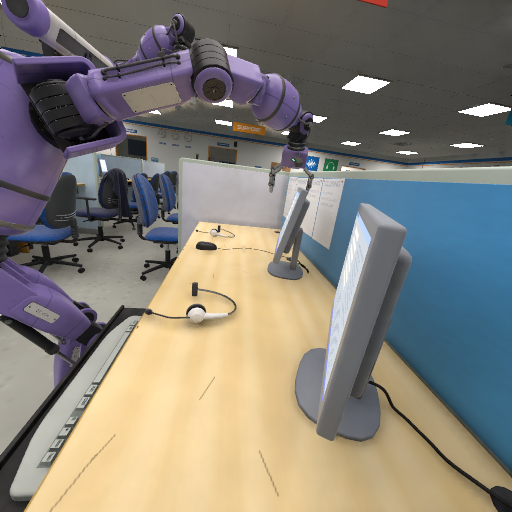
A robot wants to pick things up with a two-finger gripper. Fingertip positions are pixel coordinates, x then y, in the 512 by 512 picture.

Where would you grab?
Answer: [[191, 324], [209, 311]]

